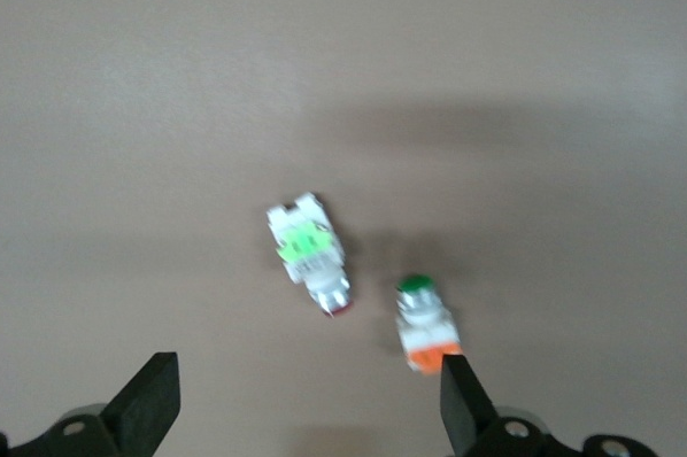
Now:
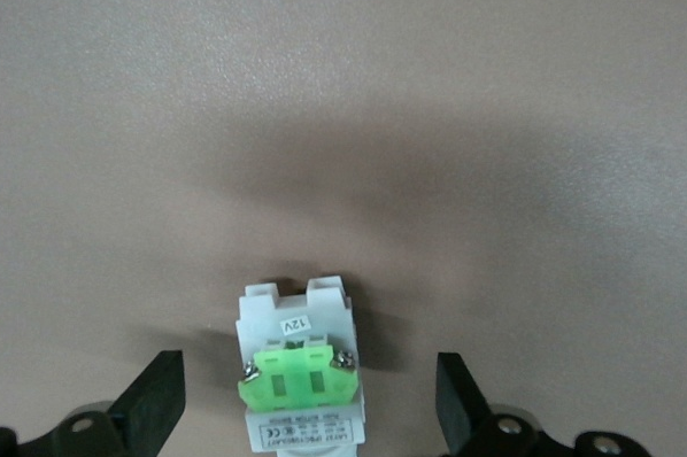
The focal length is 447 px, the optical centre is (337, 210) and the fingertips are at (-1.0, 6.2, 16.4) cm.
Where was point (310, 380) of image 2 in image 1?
[308, 240]
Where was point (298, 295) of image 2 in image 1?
[295, 206]
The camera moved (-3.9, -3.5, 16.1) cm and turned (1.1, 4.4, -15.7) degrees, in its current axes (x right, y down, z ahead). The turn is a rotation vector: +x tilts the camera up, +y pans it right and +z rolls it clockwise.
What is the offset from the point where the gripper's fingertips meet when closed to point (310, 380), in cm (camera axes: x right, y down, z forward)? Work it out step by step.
In image 1: (308, 240)
Lens distortion: small
With the camera's turn undone = (308, 240) rotated by (-1.1, -4.4, 15.7) degrees = (265, 235)
Shift in y = 235 - 380 = -145 px
Pixels from centre = 235 - 210 = 25 px
Depth = (focal length * move down - pixels from centre * move ahead) / shift = (447 * (-3.5) - 25 * 16.1) / (-145) = (-1564.5 - 402.5) / (-145) = -1967 / (-145) = 13.6 cm
Right of the camera = (x - centre x) * depth / focal length = (310 - 337) * 13.6 / 447 = -0.8 cm
Down from the camera = (y - centre y) * depth / focal length = (380 - 210) * 13.6 / 447 = 5.2 cm
From the fingertips = (right, down, depth) - fingertips = (-0.8, 5.2, 13.6) - (-1.0, 6.2, 16.4) = (0.2, -1.0, -2.8) cm
Between the fingers? maybe
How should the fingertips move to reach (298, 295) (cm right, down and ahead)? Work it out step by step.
In image 1: (295, 206)
Lens distortion: small
With the camera's turn undone = (295, 206) rotated by (-1.1, -4.4, 15.7) degrees = (262, 198)
Shift in y = 198 - 295 = -97 px
Pixels from centre = 198 - 210 = -12 px
Depth = (focal length * move down - pixels from centre * move ahead) / shift = (447 * (-3.5) - (-12) * 16.1) / (-97) = (-1564.5 - (-193.2)) / (-97) = -1371.3 / (-97) = 14.1 cm
Right of the camera = (x - centre x) * depth / focal length = (298 - 337) * 14.1 / 447 = -1.2 cm
Down from the camera = (y - centre y) * depth / focal length = (295 - 210) * 14.1 / 447 = 2.7 cm
From the fingertips = (right, down, depth) - fingertips = (-1.2, 2.7, 14.1) - (-1.0, 6.2, 16.4) = (-0.2, -3.5, -2.3) cm
Between the fingers? no
